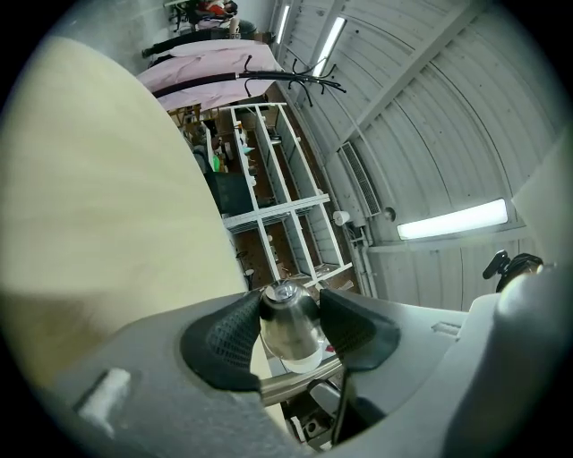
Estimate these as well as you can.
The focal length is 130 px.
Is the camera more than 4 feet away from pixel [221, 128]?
yes
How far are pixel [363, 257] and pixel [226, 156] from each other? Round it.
approximately 9 feet
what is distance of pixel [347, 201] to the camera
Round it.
approximately 7 feet
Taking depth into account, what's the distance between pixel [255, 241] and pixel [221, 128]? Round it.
approximately 8 feet
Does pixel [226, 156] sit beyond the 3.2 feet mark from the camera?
yes
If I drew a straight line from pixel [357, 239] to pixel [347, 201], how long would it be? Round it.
approximately 2 feet
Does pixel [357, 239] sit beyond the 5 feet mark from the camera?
yes
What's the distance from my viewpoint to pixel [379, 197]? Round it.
approximately 6 feet
